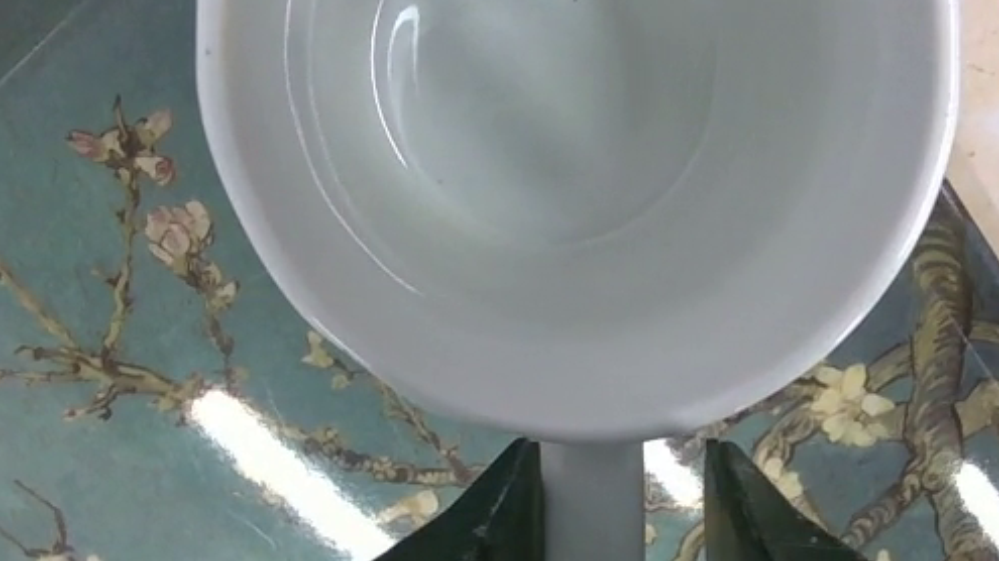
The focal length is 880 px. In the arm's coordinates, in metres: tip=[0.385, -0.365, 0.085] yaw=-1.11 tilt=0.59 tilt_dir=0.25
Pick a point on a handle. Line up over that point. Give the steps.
Handle: at (594, 473)
Going straight down, the gripper lands at: (623, 464)
Gap right in the image ≈ -0.008 m
Gap up in the image ≈ 0.008 m
Image right, in the arm's axes = (cos(yaw), sin(yaw)) = (cos(-1.11), sin(-1.11)) = (0.445, -0.896)
Image up, in the arm's axes = (-sin(yaw), cos(yaw)) = (0.896, 0.445)
Move = gap right × image right + gap up × image up = -0.008 × (0.445, -0.896) + 0.008 × (0.896, 0.445) = (0.004, 0.011) m
Goal = tip + move = (0.385, -0.365) + (0.004, 0.011) = (0.389, -0.354) m
Length of the move = √(0.004² + 0.011²) = 0.012 m
Already lined up (within 0.02 m)? 0.012 < 0.02, so yes
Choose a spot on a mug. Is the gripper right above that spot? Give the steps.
Mug: at (582, 79)
Going straight down, the gripper lands at: (623, 464)
Gap right in the image ≈ -0.002 m
Gap up in the image ≈ 0.063 m
Image right, in the arm's axes = (cos(yaw), sin(yaw)) = (cos(-1.11), sin(-1.11)) = (0.445, -0.896)
Image up, in the arm's axes = (-sin(yaw), cos(yaw)) = (0.896, 0.445)
Move = gap right × image right + gap up × image up = -0.002 × (0.445, -0.896) + 0.063 × (0.896, 0.445) = (0.056, 0.030) m
Goal = tip + move = (0.385, -0.365) + (0.056, 0.030) = (0.441, -0.335) m
Length of the move = √(0.056² + 0.030²) = 0.064 m
Lined up (within 0.02 m)? 0.064 ≥ 0.02, so no
